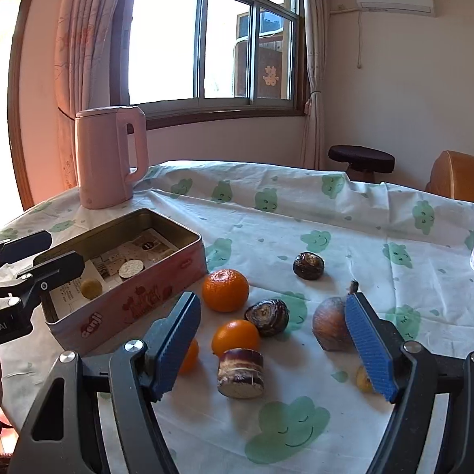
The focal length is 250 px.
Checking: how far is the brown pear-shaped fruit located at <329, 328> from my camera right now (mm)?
Approximately 184 millimetres.
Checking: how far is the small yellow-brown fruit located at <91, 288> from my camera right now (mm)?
Approximately 219 millimetres.
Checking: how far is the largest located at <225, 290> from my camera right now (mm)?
Approximately 224 millimetres.
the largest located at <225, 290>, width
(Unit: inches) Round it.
Approximately 2 inches.
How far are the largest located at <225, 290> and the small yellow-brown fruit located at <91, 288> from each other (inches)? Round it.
Approximately 6 inches.
